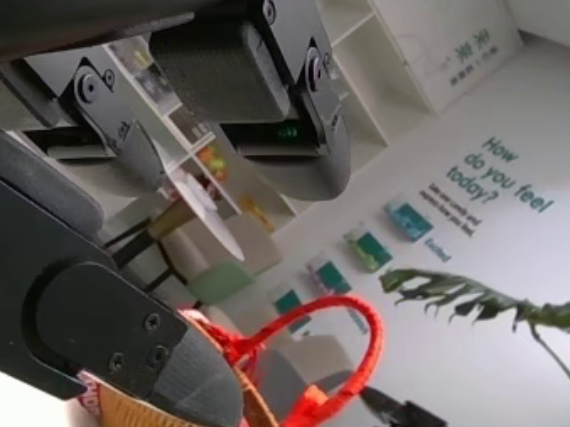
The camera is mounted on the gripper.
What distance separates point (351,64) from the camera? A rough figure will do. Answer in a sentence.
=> The camera is separated from point (351,64) by 4.21 meters.
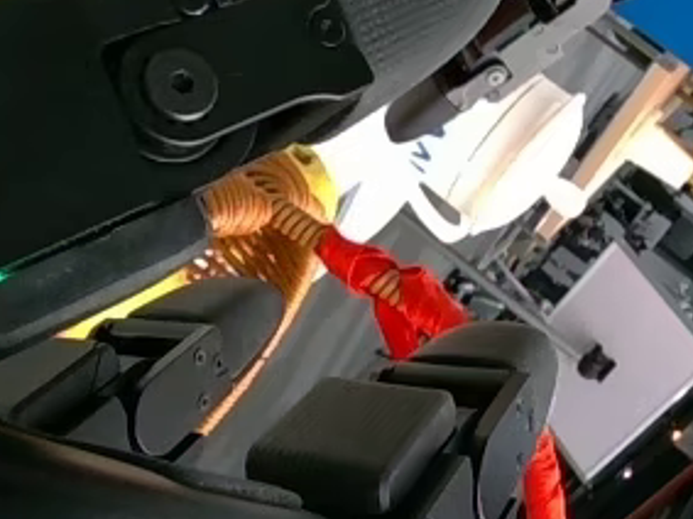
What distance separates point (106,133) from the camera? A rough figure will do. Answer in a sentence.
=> The camera is separated from point (106,133) by 0.08 meters.
